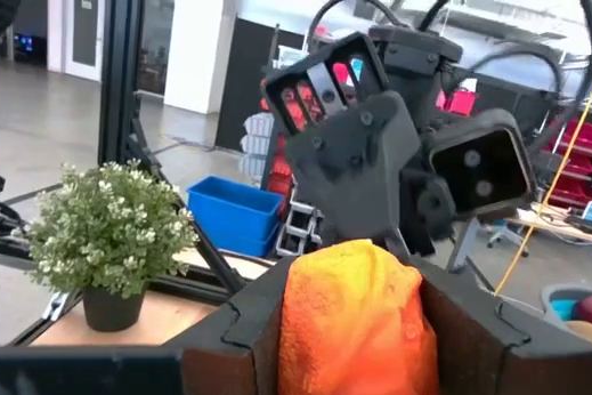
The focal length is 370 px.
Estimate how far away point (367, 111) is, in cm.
16.5
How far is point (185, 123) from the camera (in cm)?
477.5
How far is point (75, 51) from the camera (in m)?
5.150
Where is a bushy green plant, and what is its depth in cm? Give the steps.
Position in the image: (110, 233)
Edges: (104, 166), (115, 292)
Apparent size = √((115 - 104)² + (292 - 166)²) = 126 px
True size ≈ 14.2 cm
Distance = focal length × true size / apparent size = 370 × 14.2 / 126 = 41.7 cm
